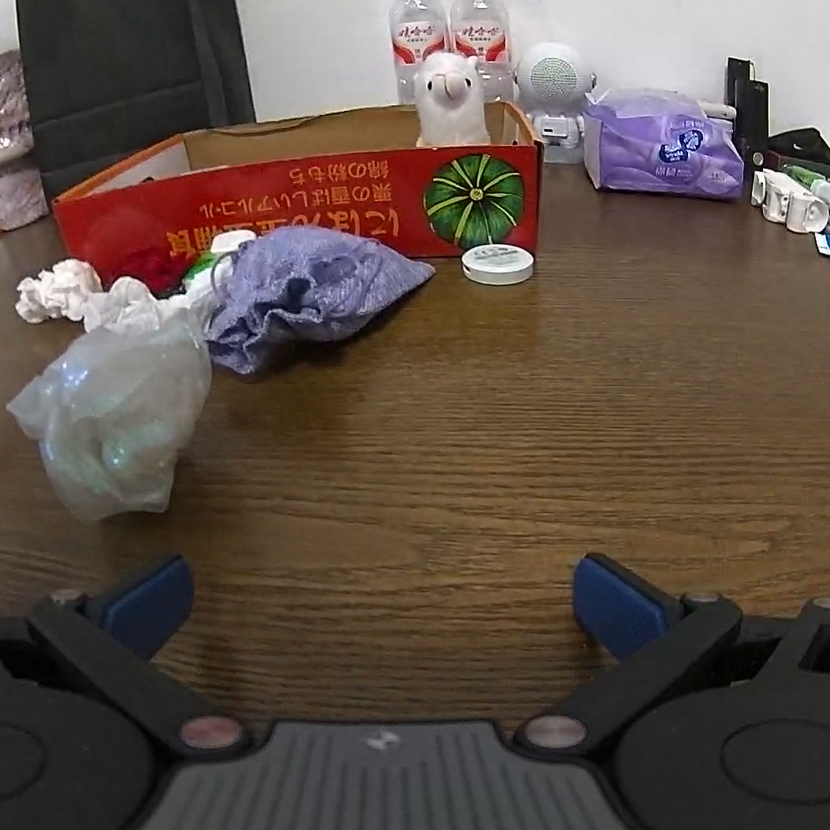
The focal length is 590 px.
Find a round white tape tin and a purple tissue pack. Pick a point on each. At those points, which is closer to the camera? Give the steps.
Round white tape tin: pixel (497, 264), depth: about 31.1 cm
Purple tissue pack: pixel (665, 150), depth: about 40.9 cm
Comparison: 31.1 < 40.9
Answer: round white tape tin
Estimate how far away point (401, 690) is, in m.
0.136
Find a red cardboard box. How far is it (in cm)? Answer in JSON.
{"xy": [307, 201], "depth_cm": 32.8}
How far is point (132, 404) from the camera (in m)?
0.165
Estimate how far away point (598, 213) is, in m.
0.401
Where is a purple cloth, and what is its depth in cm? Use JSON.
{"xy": [307, 295], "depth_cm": 23.0}
